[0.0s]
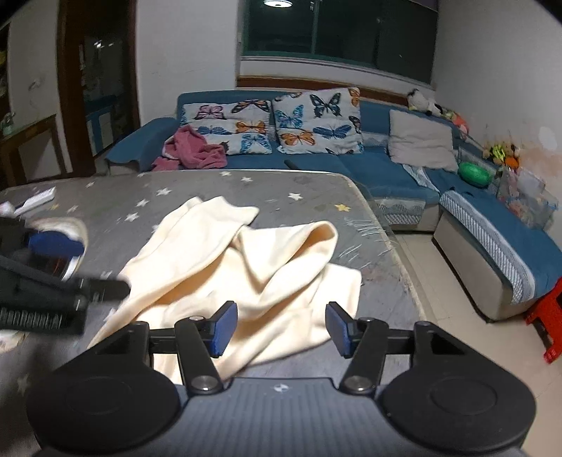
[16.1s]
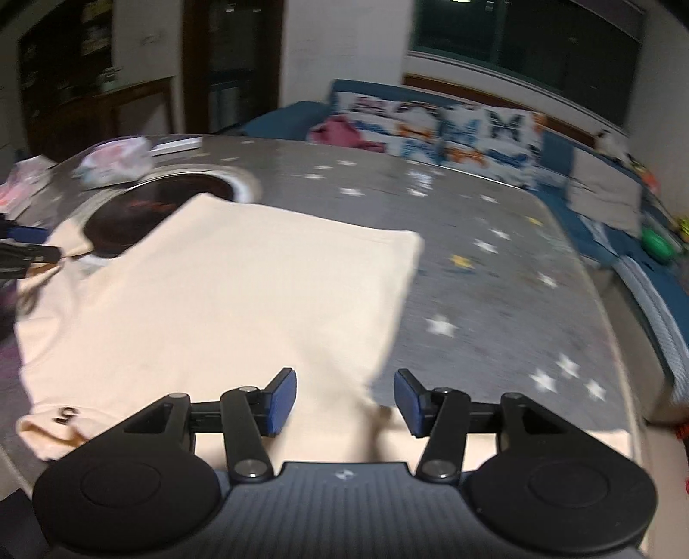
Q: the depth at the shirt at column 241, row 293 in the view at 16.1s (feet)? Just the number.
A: 0.9
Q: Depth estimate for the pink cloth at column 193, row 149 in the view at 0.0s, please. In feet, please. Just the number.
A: 4.5
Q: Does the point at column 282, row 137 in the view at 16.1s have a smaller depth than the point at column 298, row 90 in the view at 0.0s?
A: Yes
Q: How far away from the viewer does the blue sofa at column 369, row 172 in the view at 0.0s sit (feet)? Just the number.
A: 4.8
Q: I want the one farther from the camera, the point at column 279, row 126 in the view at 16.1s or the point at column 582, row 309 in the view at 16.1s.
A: point at column 279, row 126 in the view at 16.1s
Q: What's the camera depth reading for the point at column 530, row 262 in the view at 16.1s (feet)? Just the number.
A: 1.2
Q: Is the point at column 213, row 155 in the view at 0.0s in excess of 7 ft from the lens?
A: No
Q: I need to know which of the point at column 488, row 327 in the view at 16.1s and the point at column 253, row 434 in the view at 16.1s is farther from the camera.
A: point at column 488, row 327 in the view at 16.1s
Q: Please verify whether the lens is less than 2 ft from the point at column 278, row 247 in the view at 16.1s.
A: Yes
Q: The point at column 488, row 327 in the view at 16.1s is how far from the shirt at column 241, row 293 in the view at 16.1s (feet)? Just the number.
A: 0.7
